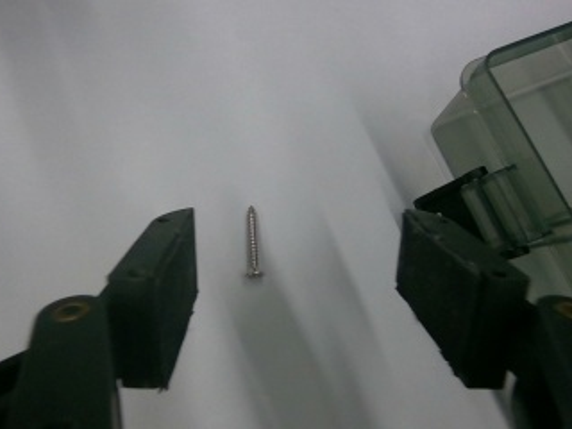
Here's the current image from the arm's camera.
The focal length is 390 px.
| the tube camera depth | not in this picture |
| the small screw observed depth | 13 centimetres |
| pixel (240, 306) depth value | 13 centimetres |
